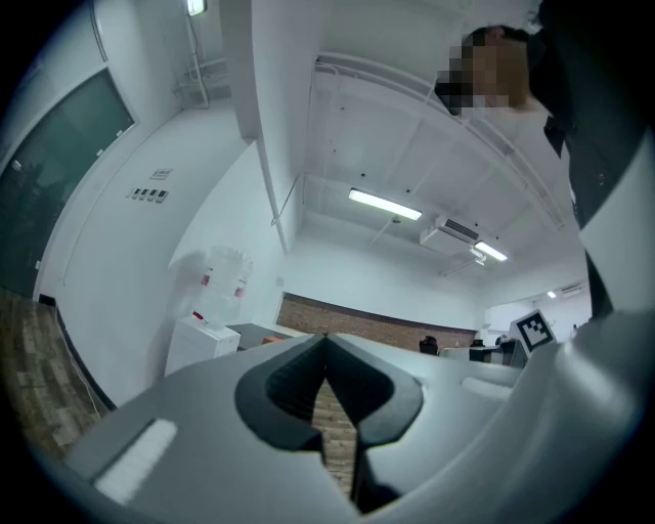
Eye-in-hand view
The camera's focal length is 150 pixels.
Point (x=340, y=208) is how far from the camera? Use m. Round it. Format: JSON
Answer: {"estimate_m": 2.92}
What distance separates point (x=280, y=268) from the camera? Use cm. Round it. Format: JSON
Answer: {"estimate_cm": 279}
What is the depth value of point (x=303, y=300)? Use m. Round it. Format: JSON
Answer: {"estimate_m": 2.89}
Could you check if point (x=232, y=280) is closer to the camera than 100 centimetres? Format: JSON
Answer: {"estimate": true}
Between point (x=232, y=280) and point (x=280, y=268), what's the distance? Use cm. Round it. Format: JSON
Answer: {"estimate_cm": 209}
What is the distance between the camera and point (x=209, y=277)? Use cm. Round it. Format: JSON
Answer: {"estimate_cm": 68}
